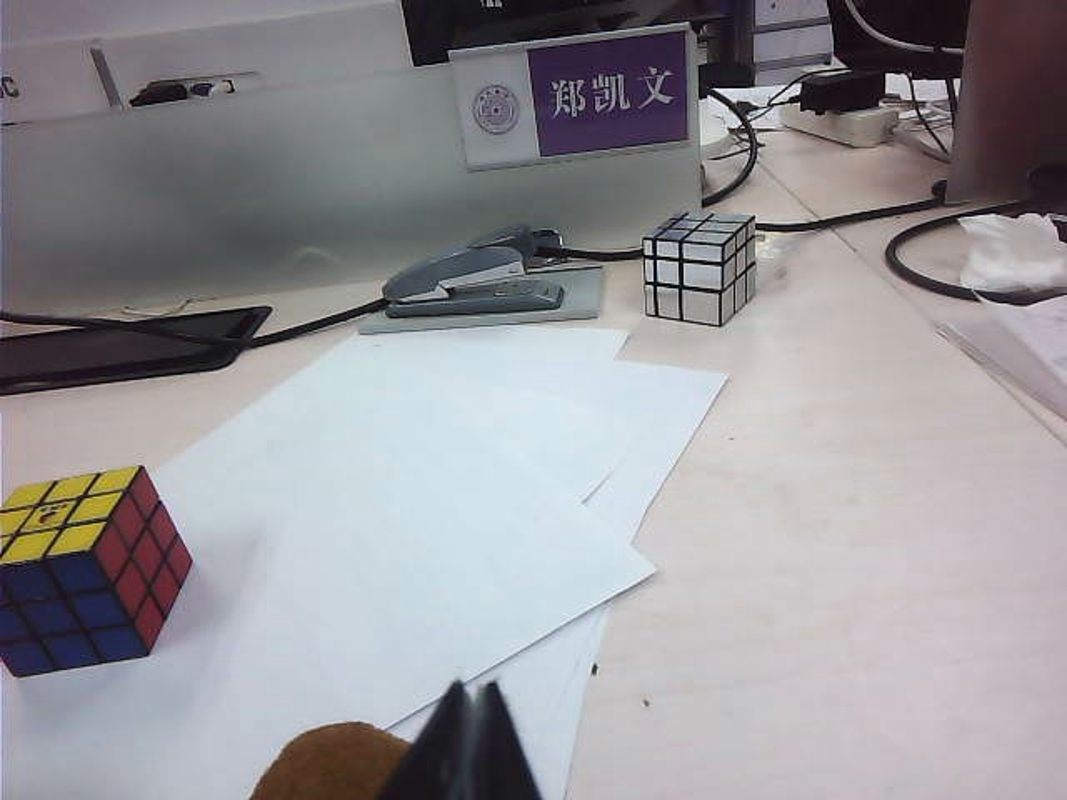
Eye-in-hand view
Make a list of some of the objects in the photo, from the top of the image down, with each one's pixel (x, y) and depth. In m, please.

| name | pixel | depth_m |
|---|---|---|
| black power adapter | [821, 94] | 0.823 |
| purple white name plate | [529, 102] | 0.586 |
| white power strip | [871, 127] | 0.816 |
| black cable | [937, 199] | 0.644 |
| crumpled white tissue | [1007, 254] | 0.500 |
| black cable | [896, 264] | 0.541 |
| colorful rubik's cube | [697, 267] | 0.491 |
| gray stapler | [487, 275] | 0.555 |
| black cable | [147, 327] | 0.611 |
| black smartphone | [60, 359] | 0.587 |
| white paper sheet | [360, 550] | 0.352 |
| colorful rubik's cube | [92, 567] | 0.288 |
| brown fuzzy object | [350, 760] | 0.206 |

